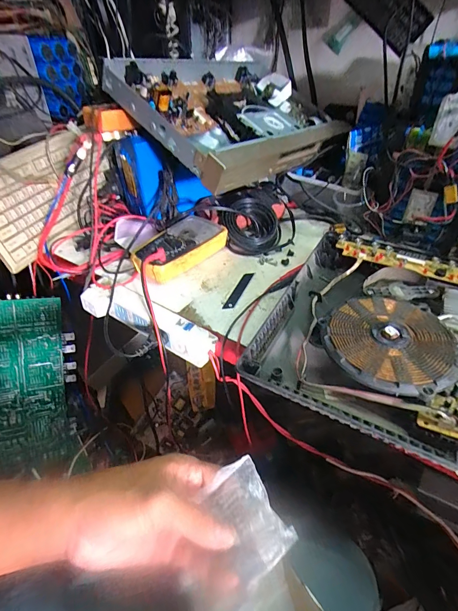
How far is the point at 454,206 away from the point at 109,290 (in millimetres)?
541

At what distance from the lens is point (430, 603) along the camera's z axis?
0.553 metres

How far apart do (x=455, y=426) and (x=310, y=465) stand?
469 mm

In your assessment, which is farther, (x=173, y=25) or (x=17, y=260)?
(x=173, y=25)

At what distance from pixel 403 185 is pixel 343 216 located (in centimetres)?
11.3

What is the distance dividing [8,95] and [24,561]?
0.900 metres

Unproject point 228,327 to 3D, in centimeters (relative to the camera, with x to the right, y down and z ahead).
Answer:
(0.0, 2.9, 45.7)

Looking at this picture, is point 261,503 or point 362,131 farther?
point 362,131

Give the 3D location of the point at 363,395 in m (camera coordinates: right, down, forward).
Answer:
(0.141, 0.095, 0.350)

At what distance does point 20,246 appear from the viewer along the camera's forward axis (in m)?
0.564

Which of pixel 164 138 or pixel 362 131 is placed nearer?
pixel 164 138

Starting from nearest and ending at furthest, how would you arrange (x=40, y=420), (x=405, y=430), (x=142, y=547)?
(x=142, y=547) → (x=405, y=430) → (x=40, y=420)

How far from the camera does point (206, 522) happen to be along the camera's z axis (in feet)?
0.853

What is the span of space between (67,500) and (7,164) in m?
0.519

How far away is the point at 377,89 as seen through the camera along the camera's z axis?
2.190 feet

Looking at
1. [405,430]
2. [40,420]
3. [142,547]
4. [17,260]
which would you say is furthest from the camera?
[40,420]

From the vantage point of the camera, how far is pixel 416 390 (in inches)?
12.65

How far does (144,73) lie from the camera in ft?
1.833

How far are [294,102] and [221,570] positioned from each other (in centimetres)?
80.2

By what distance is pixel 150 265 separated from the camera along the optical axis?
514 millimetres

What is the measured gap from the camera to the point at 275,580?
0.313 m

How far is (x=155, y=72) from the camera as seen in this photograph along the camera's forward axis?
570 mm

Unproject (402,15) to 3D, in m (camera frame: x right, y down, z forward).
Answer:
(0.303, -0.507, 0.585)
